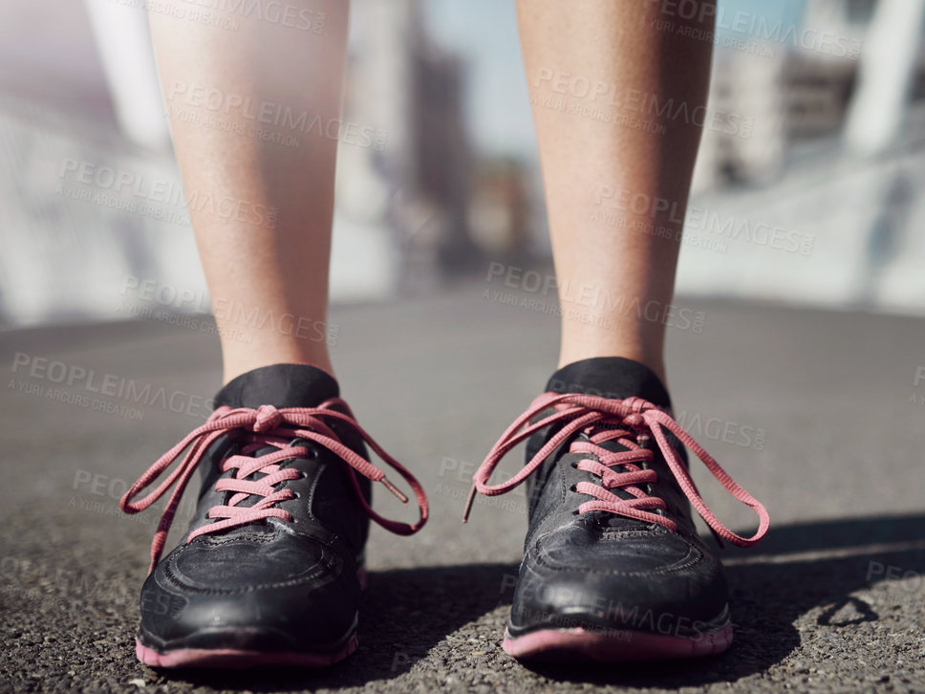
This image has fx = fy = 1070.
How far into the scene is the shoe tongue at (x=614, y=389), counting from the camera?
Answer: Around 52.1 cm.
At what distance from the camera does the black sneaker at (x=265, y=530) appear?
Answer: Around 47.4 cm.
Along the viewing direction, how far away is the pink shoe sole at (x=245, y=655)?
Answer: Around 41.6 cm.
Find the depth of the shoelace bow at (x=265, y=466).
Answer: Around 49.6 cm.
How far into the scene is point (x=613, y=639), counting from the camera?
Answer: Around 42.0 cm.
